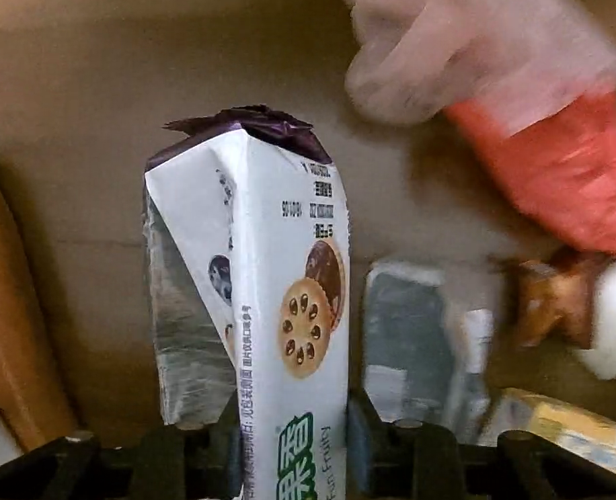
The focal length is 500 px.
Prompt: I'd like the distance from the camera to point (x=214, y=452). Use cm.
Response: 9 cm

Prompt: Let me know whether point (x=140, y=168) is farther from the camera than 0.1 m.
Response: yes

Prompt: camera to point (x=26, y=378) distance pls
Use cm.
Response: 21 cm

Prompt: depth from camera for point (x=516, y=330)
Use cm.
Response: 26 cm

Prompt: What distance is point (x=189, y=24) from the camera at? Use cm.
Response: 26 cm

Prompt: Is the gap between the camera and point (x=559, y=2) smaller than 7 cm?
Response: no

